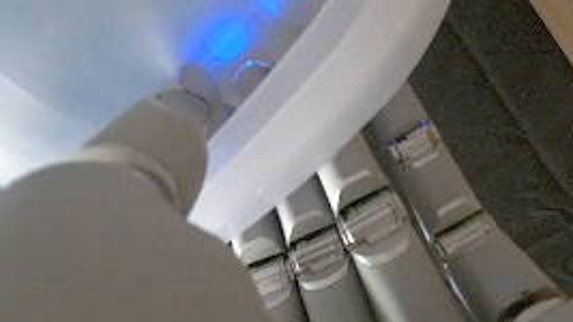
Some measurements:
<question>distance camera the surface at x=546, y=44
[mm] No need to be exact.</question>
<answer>627mm</answer>
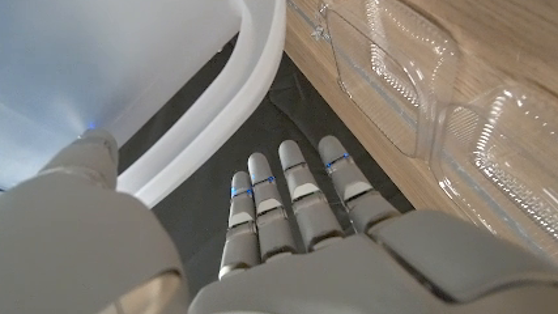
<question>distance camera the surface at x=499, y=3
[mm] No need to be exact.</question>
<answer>196mm</answer>
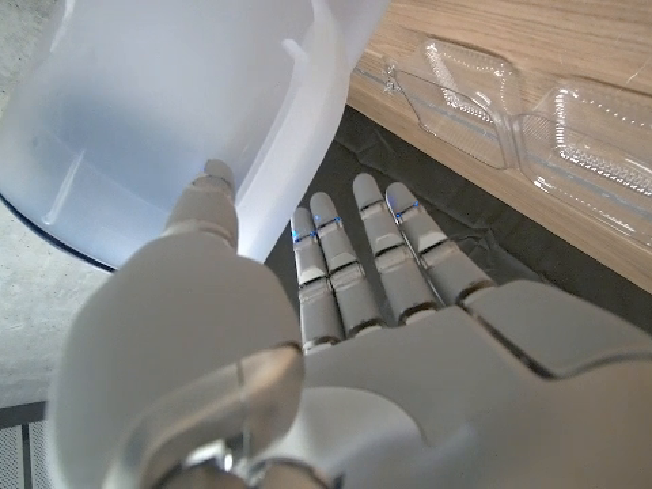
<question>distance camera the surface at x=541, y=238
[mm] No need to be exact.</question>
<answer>569mm</answer>
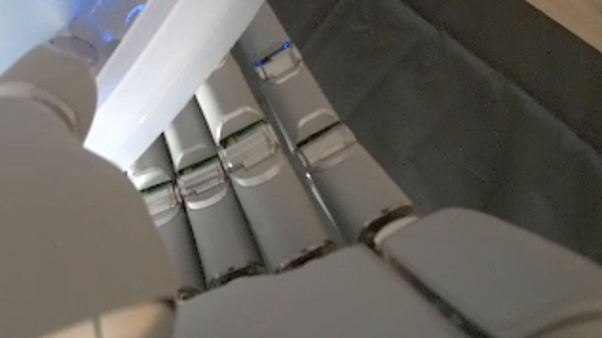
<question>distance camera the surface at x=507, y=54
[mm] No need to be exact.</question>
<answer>568mm</answer>
